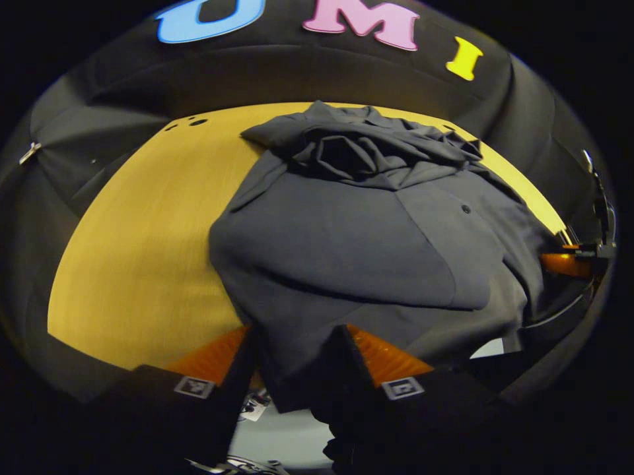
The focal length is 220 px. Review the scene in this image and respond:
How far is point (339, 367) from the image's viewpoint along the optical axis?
0.380 feet

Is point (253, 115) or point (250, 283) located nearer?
point (250, 283)

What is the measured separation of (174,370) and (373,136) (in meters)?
0.30

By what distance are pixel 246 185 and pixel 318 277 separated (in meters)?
0.15

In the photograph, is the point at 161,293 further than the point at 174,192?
No

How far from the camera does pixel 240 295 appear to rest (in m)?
0.15

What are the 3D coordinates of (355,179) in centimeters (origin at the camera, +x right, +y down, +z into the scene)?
(4.7, -7.8, 24.0)

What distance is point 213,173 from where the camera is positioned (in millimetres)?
268

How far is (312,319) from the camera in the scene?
143 mm

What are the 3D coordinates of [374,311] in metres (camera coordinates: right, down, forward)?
(0.045, 0.064, 0.150)

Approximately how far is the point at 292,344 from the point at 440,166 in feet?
1.05

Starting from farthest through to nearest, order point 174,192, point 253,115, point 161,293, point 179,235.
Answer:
1. point 253,115
2. point 174,192
3. point 179,235
4. point 161,293

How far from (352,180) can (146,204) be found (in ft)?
0.92

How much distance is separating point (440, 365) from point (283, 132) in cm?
32.6

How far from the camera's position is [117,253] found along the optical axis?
167 mm

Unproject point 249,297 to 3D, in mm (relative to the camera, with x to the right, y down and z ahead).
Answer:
(-52, 53, 152)

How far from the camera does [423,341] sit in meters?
0.13

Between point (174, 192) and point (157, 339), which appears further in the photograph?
point (174, 192)

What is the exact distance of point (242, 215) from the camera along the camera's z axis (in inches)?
7.99

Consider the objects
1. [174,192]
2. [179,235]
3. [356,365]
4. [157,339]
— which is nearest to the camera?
[356,365]

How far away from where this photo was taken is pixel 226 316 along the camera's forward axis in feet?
0.47

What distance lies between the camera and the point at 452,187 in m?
0.26

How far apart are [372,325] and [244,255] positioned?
4.83 inches
